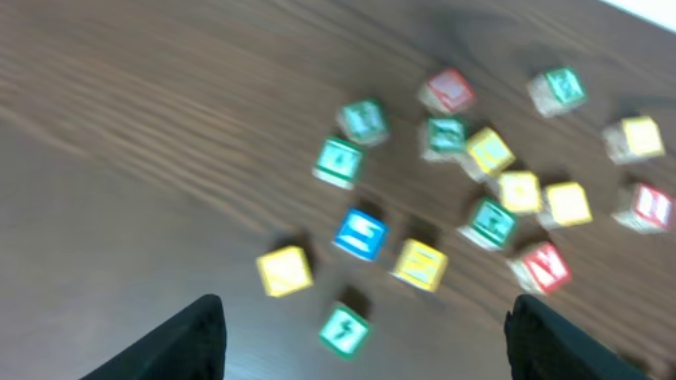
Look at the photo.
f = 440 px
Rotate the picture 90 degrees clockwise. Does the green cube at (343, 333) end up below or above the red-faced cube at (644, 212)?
above
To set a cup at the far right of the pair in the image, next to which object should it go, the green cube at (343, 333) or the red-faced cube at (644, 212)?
the red-faced cube
